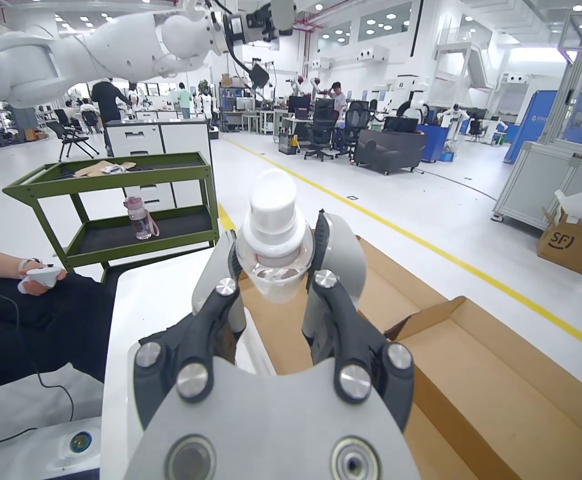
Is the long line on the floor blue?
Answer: No, the long line on the floor is yellow.
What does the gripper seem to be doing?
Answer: It seems to be holding a white-topped container above an open cardboard box.
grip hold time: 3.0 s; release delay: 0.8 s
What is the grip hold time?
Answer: The grip hold time is 3.0 s.
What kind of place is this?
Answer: It looks like a large, bright indoor workshop or lab with robot arms, desks and a pale floor.
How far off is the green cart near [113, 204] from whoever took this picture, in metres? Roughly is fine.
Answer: About 2.2 meters.
